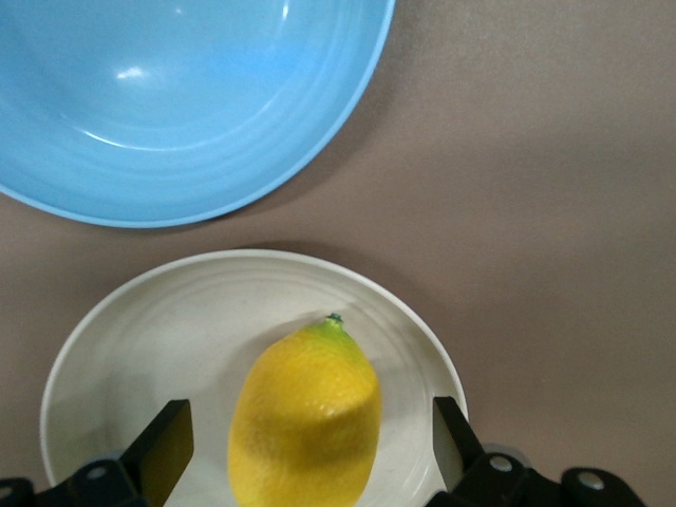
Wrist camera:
Can you tell how far the lemon at (x=304, y=414) is from the camera?
In camera coordinates, the lemon at (x=304, y=414) has a depth of 14.9 centimetres.
Can you measure the point at (x=157, y=320) to the lemon at (x=304, y=414)?
The vector from the point at (x=157, y=320) to the lemon at (x=304, y=414) has a length of 8.4 centimetres.
Quick one: depth of the point at (x=144, y=346)?
In camera coordinates, the point at (x=144, y=346) has a depth of 18.9 centimetres.
How far from the camera would you say the point at (x=656, y=353) is?
In camera coordinates, the point at (x=656, y=353) has a depth of 21.1 centimetres.
how far away is the point at (x=429, y=431) from the point at (x=357, y=443)
The distance from the point at (x=357, y=443) to the point at (x=429, y=431) is 6.2 centimetres.
Estimate the true distance between the point at (x=485, y=29) and the point at (x=656, y=353).
The distance from the point at (x=485, y=29) to the point at (x=656, y=353) is 18.4 centimetres.
What is the distance between the camera and the point at (x=485, y=29)?
Seen from the camera, the point at (x=485, y=29) lies at a depth of 16.9 centimetres.
